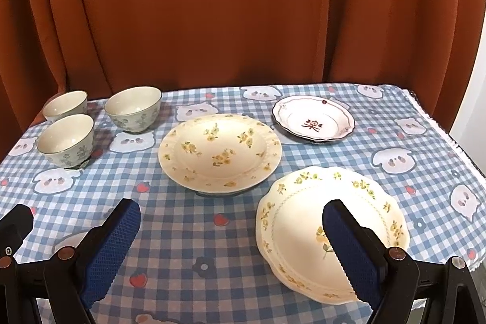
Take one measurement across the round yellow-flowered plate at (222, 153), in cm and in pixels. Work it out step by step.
Real span ~ 20.0 cm
Edge pixels: (159, 154), (281, 154)
Span in the image = 281 - 159 = 122 px
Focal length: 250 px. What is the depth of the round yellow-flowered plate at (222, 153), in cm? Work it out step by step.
Distance from the camera = focal length * real span / span in the image = 250 * 20.0 / 122 = 41.0 cm
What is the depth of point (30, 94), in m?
0.568
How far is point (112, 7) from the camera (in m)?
0.483
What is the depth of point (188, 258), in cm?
27.9
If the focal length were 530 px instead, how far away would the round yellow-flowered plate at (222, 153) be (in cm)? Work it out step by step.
Distance from the camera = focal length * real span / span in the image = 530 * 20.0 / 122 = 86.9 cm
